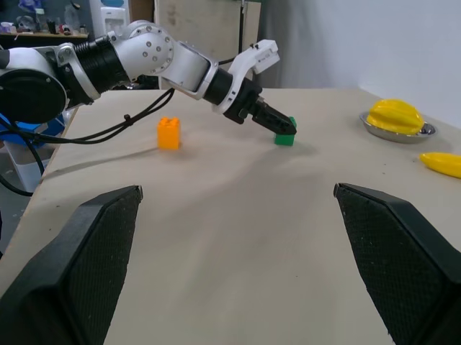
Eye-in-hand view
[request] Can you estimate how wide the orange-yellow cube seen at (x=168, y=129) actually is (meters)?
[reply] ~0.032 m
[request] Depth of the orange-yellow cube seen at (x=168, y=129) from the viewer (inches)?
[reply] ~16.6 in
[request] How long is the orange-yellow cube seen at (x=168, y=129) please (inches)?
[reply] ~1.8 in
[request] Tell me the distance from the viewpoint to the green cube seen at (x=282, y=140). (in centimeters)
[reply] ~47.2 cm
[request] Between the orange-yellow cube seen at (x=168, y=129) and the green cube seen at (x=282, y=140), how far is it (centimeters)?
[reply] ~18.6 cm
